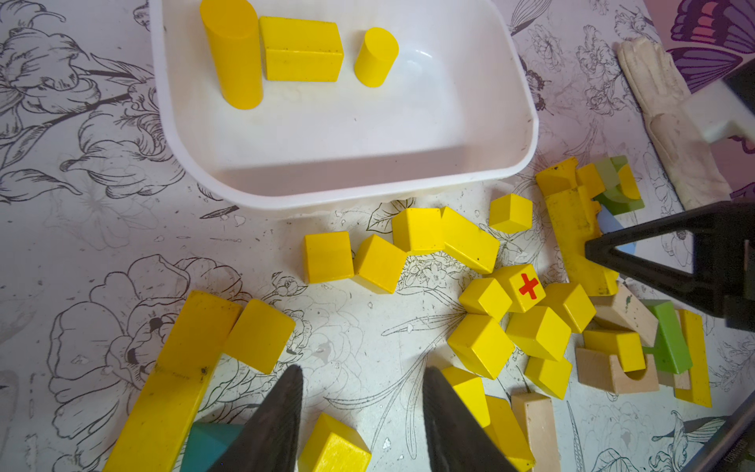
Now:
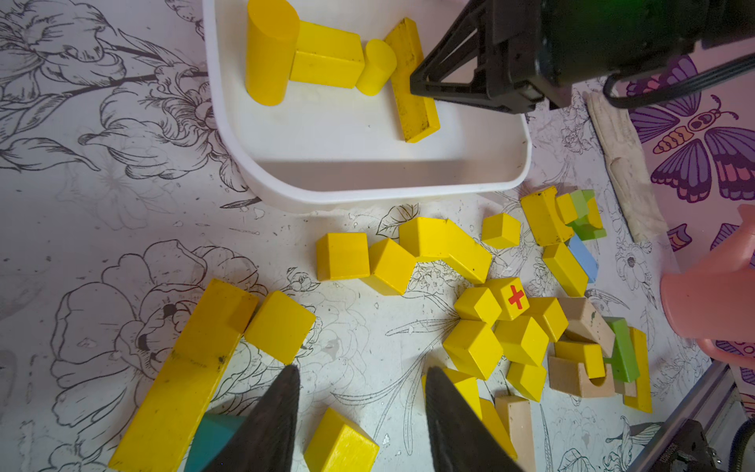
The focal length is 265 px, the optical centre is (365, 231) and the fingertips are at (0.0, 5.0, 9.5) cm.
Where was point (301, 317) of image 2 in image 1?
[279, 325]
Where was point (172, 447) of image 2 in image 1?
[160, 457]
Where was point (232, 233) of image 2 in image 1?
[213, 242]
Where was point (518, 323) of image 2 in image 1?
[532, 315]
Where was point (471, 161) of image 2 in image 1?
[473, 146]
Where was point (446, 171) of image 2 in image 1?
[446, 160]
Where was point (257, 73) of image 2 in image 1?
[226, 78]
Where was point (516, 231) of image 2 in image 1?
[528, 212]
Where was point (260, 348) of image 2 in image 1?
[238, 358]
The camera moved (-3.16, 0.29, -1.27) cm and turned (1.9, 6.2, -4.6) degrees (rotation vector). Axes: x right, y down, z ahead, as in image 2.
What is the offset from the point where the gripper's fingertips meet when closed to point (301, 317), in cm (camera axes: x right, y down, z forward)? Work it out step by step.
Same point in image 1: (279, 325)
Lens distortion: small
Corrected for the turn = (279, 325) rotated by (-1.9, -6.2, 4.6) degrees = (237, 331)
Disparity in x = 237 − 301 = -64 px
Pixels from centre = 237 − 365 = -128 px
Depth = (focal length × move right − pixels from centre × move ahead) / disparity = (265 × (-3.16) − (-128) × (-1.27)) / (-64) = (-837.4 − 162.56) / (-64) = -999.96 / (-64) = 15.6 cm
Right of the camera ≈ -3.7 cm
Down from the camera ≈ 4.8 cm
From the fingertips = (right, down, depth) − fingertips = (-3.7, 4.8, 15.6) − (0.0, 5.0, 9.5) = (-3.7, -0.2, 6.1) cm
Would the fingertips close on that exact spot? no
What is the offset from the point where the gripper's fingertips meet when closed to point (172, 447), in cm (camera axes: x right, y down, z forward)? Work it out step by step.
Same point in image 1: (160, 457)
Lens distortion: small
Corrected for the turn = (160, 457) rotated by (-1.9, -6.2, 4.6) degrees = (81, 477)
Disparity in x = 81 − 172 = -91 px
Pixels from centre = 81 − 365 = -284 px
Depth = (focal length × move right − pixels from centre × move ahead) / disparity = (265 × (-3.16) − (-284) × (-1.27)) / (-91) = (-837.4 − 360.68) / (-91) = -1198.08 / (-91) = 13.2 cm
Right of the camera ≈ -9.6 cm
Down from the camera ≈ 10.1 cm
From the fingertips = (right, down, depth) − fingertips = (-9.6, 10.1, 13.2) − (0.0, 5.0, 9.5) = (-9.6, 5.1, 3.7) cm
Would the fingertips close on that exact spot? no
